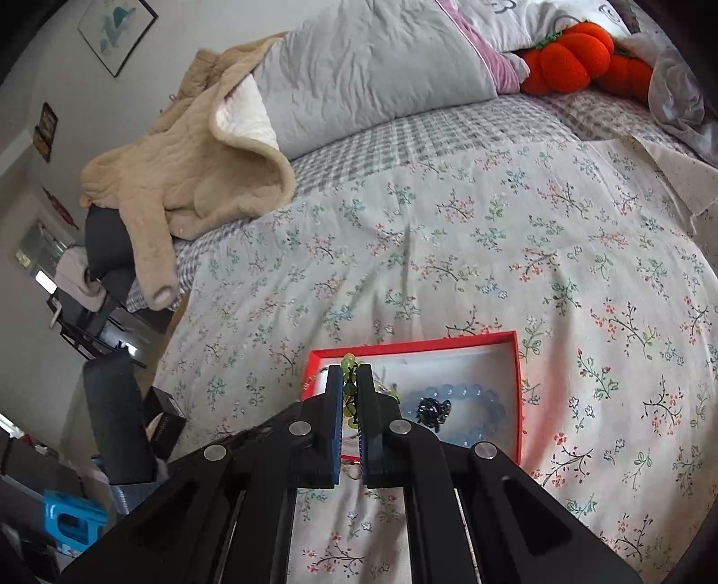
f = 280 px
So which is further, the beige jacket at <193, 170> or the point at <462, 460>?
The beige jacket at <193, 170>
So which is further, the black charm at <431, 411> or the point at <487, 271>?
The point at <487, 271>
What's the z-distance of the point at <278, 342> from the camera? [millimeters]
363 millimeters
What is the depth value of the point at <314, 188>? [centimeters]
49.0 centimeters
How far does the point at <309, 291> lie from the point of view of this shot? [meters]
0.406 meters
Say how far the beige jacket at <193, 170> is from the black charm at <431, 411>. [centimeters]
101.5 centimeters
